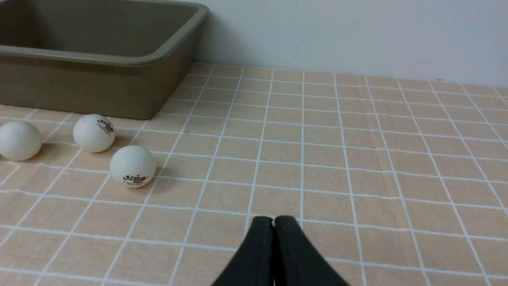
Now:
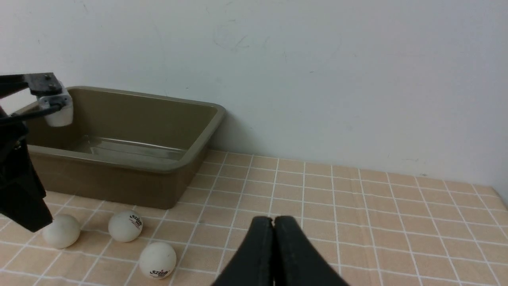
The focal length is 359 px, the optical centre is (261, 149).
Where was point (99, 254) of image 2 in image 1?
[64, 166]
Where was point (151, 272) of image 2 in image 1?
[125, 178]
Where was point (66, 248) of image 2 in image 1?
[25, 160]
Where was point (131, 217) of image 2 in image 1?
[99, 121]
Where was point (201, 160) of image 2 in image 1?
[184, 71]
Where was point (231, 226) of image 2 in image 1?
[221, 135]
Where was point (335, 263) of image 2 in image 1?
[343, 167]
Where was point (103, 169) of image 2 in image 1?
[62, 69]
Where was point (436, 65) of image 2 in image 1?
out of view
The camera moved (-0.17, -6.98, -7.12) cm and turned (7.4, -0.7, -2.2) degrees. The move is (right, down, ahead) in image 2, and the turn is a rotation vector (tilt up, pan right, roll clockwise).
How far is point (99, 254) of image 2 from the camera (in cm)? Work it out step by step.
In image 1: (64, 166)
Lens distortion: small
With the camera's turn undone = (64, 166) rotated by (-7.4, 0.7, 2.2) degrees = (66, 205)
Disparity in y = 205 - 254 = -49 px
Pixels from centre = 205 - 149 = 56 px
Depth = (focal length * move down - pixels from centre * move ahead) / disparity = (359 * (-6.98) - 56 * (-7.12)) / (-49) = (-2505.82 - (-398.72)) / (-49) = -2107.1 / (-49) = 43.0 cm
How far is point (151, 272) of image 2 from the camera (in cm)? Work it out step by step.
In image 1: (125, 178)
Lens distortion: small
With the camera's turn undone = (125, 178) rotated by (-7.4, 0.7, 2.2) degrees = (126, 220)
Disparity in y = 220 - 272 = -52 px
Pixels from centre = 220 - 149 = 71 px
Depth = (focal length * move down - pixels from centre * move ahead) / disparity = (359 * (-6.98) - 71 * (-7.12)) / (-52) = (-2505.82 - (-505.52)) / (-52) = -2000.3 / (-52) = 38.5 cm
